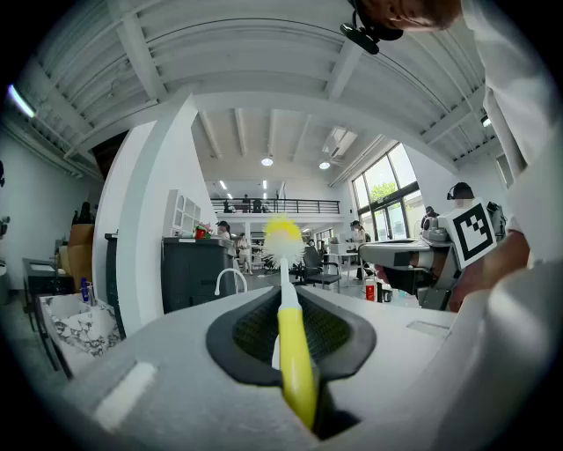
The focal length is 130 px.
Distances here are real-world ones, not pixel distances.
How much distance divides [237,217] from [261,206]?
1.313 m

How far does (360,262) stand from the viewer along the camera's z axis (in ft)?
9.780

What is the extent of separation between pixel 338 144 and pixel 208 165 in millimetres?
5786

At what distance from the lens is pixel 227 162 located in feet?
19.091

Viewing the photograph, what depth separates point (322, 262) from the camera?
2.380m

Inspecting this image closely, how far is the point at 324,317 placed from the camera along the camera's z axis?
0.222ft

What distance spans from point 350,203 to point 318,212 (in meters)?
1.672

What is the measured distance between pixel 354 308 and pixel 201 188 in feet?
12.043

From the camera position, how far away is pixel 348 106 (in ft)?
3.462

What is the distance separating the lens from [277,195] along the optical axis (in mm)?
6730

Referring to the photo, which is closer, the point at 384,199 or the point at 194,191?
the point at 194,191

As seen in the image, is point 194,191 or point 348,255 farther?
point 348,255

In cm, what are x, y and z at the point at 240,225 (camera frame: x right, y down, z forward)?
(-213.4, 18.5, 630.4)

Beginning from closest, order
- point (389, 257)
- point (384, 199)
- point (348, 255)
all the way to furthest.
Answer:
1. point (389, 257)
2. point (348, 255)
3. point (384, 199)

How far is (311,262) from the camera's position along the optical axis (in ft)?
7.308

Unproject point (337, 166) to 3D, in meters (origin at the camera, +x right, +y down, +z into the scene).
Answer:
(2.740, -2.858, 6.327)

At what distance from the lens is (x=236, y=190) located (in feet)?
21.042
